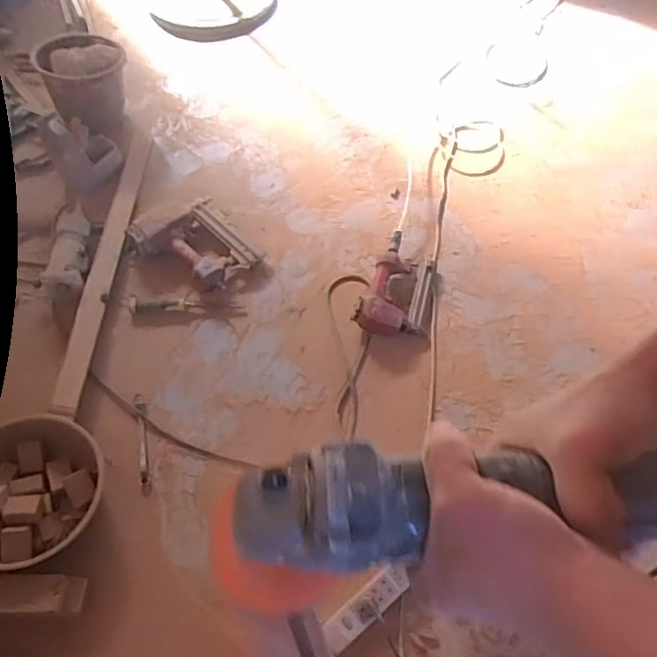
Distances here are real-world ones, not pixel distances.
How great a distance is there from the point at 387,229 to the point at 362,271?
6.03 inches

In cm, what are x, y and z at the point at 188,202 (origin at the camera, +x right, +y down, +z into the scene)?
(-34.6, -31.1, 145.2)

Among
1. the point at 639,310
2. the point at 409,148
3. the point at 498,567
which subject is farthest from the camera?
the point at 409,148

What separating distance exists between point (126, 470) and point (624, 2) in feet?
7.461

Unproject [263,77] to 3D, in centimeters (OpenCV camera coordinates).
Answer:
(-21.2, -82.2, 192.7)

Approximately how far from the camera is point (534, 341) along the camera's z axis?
1.374 meters

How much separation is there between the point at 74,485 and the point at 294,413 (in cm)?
43.7

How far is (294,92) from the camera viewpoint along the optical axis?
1.957 m

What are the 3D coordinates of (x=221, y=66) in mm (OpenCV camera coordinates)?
(-359, -878, 1977)

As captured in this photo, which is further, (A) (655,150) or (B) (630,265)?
(A) (655,150)

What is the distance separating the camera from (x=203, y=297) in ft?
4.479

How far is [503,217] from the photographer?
5.128ft

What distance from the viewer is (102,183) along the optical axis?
1.472m

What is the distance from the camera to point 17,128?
1.585 meters

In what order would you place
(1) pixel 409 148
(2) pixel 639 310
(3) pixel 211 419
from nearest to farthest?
1. (3) pixel 211 419
2. (2) pixel 639 310
3. (1) pixel 409 148

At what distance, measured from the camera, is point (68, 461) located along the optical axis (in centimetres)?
112.4

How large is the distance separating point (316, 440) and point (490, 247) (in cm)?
68.8

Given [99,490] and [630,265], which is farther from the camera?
[630,265]

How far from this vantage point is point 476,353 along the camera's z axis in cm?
134.4

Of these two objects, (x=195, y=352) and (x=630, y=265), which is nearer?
(x=195, y=352)

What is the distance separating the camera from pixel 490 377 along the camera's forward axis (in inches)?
51.93

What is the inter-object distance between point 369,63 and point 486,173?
56.4 centimetres

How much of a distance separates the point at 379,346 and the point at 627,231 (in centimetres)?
78.5
